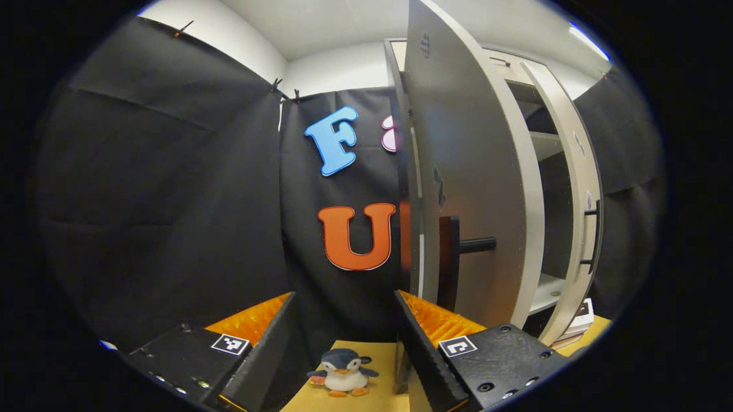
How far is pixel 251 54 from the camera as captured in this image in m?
1.029

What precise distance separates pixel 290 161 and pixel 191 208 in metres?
0.561

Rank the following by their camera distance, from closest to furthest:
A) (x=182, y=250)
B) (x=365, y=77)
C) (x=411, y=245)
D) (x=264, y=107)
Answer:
(x=411, y=245)
(x=182, y=250)
(x=264, y=107)
(x=365, y=77)

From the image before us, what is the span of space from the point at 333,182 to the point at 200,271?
72.2cm

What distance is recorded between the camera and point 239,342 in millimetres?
61

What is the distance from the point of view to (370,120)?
3.169 feet

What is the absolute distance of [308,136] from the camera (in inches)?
39.35

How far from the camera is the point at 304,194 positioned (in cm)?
96.2

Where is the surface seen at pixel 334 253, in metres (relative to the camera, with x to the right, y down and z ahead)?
(-0.146, 0.252, 0.941)

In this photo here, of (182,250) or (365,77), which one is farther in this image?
(365,77)

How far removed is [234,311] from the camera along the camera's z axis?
58.0 centimetres

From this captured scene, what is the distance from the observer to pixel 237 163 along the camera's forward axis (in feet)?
2.233

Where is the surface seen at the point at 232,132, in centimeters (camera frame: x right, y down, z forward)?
(-51.1, -32.1, 64.3)

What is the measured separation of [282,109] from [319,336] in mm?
1434

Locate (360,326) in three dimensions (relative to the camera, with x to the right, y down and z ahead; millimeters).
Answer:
(-16, 690, 898)

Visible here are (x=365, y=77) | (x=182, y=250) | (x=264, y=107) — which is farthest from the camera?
(x=365, y=77)

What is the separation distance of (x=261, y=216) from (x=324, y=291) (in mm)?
501

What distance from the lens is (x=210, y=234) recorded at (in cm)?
55.7

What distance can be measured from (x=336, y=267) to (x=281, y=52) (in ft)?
6.803

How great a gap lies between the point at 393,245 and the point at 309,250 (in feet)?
1.286

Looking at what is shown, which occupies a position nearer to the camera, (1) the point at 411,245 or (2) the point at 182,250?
(1) the point at 411,245

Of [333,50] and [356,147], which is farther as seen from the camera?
[333,50]

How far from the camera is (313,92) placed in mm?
1011
